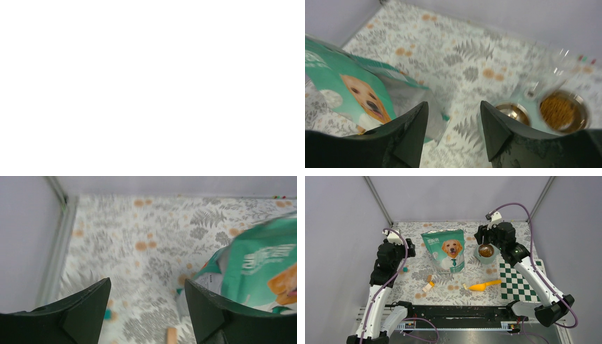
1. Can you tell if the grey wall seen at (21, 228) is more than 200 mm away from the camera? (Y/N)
Y
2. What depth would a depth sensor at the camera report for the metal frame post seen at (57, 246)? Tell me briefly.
Around 516 mm.
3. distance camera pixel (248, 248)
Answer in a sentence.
The camera is 158 mm from pixel (248, 248).
